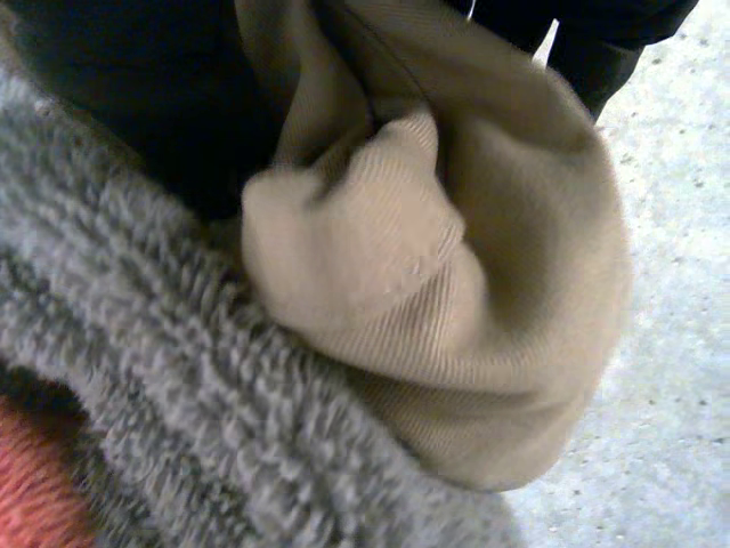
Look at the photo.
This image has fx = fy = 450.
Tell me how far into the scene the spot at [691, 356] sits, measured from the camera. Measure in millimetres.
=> approx. 463 millimetres
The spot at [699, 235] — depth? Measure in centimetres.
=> approx. 47.4 centimetres
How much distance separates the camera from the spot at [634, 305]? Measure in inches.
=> approx. 18.6 inches
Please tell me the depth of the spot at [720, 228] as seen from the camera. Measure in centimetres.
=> approx. 47.3 centimetres
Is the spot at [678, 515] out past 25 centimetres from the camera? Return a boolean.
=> true
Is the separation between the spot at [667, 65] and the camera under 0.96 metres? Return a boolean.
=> true
